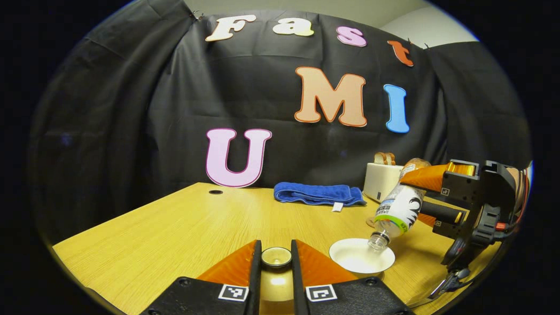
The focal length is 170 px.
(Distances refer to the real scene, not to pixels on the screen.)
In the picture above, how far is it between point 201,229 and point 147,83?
80.0 cm

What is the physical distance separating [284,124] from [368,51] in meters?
0.793

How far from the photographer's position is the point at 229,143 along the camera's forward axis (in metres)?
0.790

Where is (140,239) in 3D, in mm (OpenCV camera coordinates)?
(-241, 156, 186)

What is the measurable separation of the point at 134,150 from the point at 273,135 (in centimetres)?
65.5

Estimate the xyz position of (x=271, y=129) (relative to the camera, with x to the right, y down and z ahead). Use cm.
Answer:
(-3.7, -14.6, 77.1)

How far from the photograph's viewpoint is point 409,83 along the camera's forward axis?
29.40 inches

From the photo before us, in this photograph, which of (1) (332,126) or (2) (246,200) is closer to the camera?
(2) (246,200)

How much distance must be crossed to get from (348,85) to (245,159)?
26.52 inches

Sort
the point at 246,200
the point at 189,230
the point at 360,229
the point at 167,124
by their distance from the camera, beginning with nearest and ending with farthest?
the point at 189,230
the point at 360,229
the point at 246,200
the point at 167,124

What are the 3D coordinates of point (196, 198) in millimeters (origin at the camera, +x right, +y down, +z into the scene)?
(-278, 151, 506)

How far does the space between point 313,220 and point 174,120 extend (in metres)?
0.798

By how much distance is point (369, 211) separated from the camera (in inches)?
18.68

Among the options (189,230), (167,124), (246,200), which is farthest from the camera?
(167,124)

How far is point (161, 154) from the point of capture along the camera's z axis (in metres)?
0.666

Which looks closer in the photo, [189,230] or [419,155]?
[189,230]

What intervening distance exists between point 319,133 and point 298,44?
59.5 centimetres

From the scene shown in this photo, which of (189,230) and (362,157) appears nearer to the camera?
(189,230)

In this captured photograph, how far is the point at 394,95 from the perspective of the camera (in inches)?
29.76

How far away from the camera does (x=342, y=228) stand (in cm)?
34.7

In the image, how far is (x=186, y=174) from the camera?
765 mm

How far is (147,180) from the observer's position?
645mm
